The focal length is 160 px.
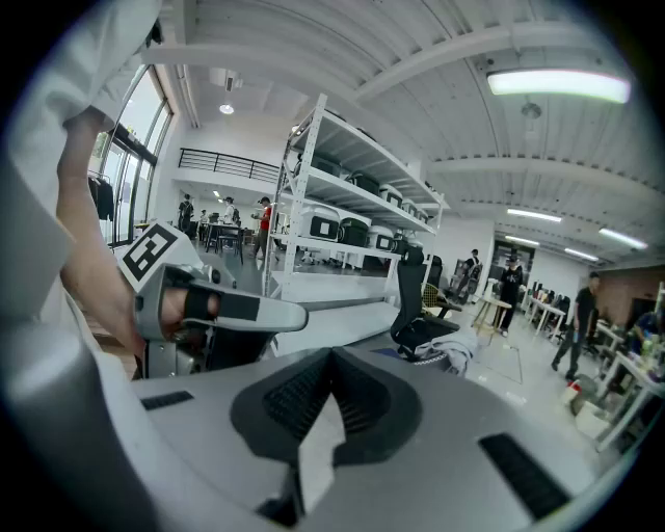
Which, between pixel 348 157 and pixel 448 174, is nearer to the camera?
pixel 348 157

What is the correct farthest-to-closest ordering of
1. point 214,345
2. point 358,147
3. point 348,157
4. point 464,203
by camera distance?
1. point 464,203
2. point 348,157
3. point 358,147
4. point 214,345

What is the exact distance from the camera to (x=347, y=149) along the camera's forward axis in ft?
3.79

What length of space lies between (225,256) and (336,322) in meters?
3.39

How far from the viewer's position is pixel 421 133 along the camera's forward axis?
1.74 m

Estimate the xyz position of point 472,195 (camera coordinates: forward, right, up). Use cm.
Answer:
(296.8, 344.6, 177.7)

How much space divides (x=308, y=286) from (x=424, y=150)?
2.93 meters

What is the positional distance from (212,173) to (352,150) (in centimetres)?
665.4

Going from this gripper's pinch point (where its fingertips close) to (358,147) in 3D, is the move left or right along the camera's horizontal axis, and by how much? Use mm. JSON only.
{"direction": "right", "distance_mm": 209}

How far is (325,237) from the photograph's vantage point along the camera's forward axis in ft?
3.83

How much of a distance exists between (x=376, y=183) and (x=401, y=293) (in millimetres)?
967

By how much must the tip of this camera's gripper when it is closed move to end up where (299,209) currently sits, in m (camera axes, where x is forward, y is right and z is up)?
(0.742, -0.188, 0.380)

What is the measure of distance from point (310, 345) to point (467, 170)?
136.36 inches

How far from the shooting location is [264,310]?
0.391 ft

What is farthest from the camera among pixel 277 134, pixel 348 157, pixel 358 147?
pixel 277 134

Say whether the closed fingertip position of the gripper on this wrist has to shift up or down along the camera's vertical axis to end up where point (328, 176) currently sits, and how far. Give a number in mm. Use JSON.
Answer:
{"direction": "up", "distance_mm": 620}

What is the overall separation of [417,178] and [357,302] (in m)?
1.81

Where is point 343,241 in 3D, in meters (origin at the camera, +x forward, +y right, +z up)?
(1.320, 0.078, 0.216)

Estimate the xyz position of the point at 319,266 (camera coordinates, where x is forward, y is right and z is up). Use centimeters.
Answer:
(433.0, -40.9, 1.0)

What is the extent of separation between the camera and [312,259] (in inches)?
186.50

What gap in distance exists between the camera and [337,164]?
1044 mm

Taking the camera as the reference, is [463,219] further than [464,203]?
Yes

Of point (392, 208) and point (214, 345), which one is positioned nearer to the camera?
point (214, 345)

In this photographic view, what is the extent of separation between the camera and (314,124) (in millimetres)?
748

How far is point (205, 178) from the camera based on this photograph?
15.125ft

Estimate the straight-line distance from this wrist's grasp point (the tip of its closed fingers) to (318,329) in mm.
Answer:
1515

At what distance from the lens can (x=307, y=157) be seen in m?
0.79
